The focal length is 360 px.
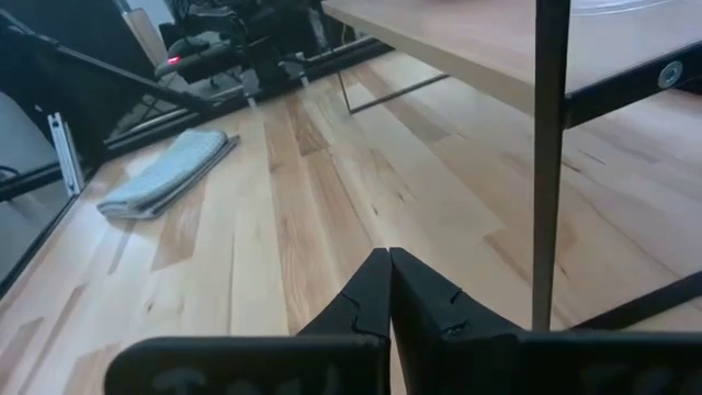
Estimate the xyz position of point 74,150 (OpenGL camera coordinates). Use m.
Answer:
(-0.483, 0.085, -0.611)

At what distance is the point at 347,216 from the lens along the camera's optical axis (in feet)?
1.076

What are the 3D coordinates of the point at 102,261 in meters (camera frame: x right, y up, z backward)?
(-0.277, -0.068, -0.390)

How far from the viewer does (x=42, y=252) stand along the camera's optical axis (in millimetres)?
447

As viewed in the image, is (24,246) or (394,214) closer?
(394,214)

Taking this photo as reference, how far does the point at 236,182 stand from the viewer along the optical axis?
1.470 ft

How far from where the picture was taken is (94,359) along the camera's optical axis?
0.278 meters

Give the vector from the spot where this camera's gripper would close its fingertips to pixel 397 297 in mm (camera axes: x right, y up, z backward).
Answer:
(1, -5, 22)

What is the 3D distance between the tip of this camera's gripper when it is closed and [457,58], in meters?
0.096

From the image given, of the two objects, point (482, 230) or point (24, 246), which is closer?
point (482, 230)

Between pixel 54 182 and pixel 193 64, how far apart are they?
47.2cm

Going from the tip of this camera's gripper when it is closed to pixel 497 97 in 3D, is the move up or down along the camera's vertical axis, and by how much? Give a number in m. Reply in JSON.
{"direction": "up", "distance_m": 0.057}

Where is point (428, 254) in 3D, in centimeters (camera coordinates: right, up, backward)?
(5.7, -4.0, -26.5)

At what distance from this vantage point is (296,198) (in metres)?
0.379

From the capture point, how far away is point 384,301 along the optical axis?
0.070 m

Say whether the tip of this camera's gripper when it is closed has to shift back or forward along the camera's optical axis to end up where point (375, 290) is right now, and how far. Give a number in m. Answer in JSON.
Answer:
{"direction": "back", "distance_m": 0.034}

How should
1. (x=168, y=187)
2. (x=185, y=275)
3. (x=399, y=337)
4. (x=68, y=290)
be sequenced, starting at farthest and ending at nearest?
1. (x=168, y=187)
2. (x=68, y=290)
3. (x=185, y=275)
4. (x=399, y=337)

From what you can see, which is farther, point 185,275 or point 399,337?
point 185,275

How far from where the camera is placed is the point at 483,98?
430mm

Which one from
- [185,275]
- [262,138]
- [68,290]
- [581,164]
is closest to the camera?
[581,164]

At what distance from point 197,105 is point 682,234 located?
709 mm

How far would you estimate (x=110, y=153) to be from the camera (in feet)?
2.202

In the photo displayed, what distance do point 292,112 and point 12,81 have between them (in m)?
0.456

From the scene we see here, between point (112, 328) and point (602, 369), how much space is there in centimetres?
36.3

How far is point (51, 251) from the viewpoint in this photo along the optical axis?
444 mm

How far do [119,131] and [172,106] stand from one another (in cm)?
11.7

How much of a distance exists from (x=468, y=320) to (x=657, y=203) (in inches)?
10.17
